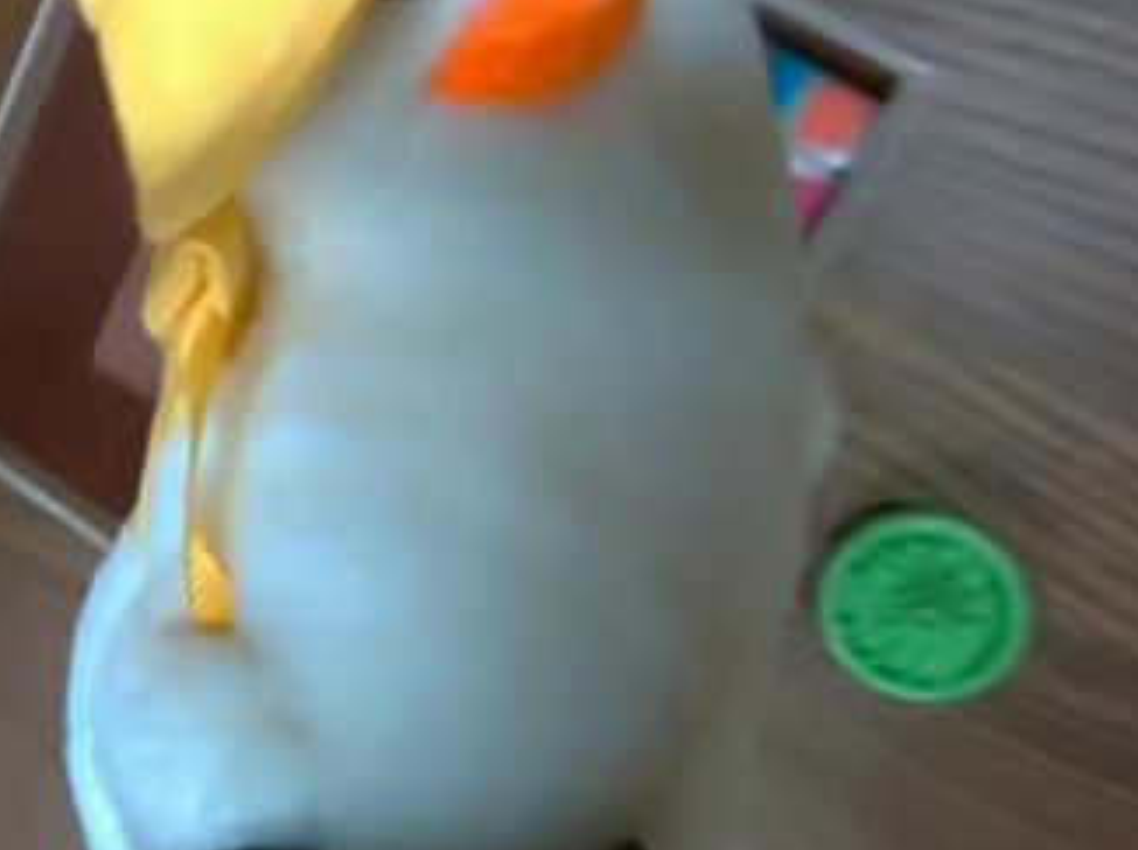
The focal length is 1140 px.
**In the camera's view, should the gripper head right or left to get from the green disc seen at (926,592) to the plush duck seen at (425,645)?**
Left

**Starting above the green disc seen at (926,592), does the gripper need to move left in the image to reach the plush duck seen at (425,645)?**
Yes

